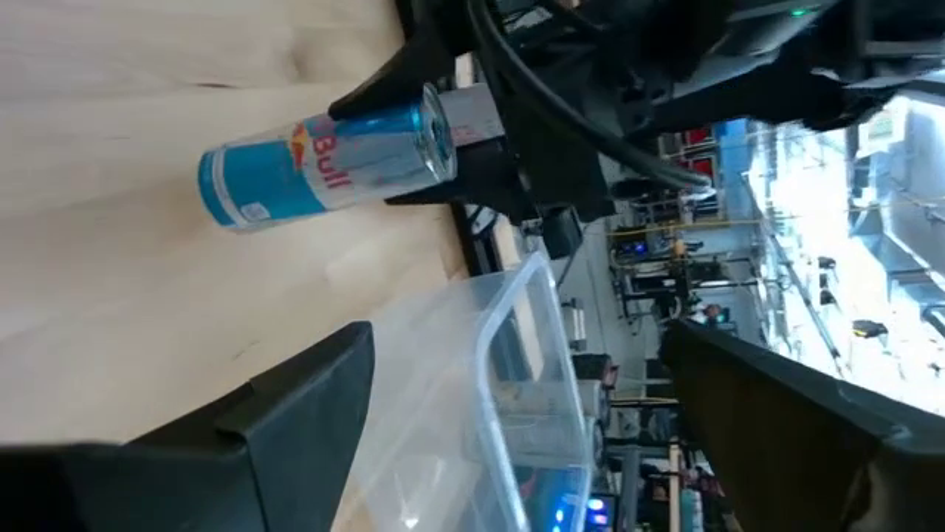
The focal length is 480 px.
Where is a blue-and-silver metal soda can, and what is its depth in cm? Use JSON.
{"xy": [319, 164], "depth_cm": 23.8}
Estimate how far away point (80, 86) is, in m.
0.24
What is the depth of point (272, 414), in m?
0.07
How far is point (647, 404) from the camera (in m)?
3.72
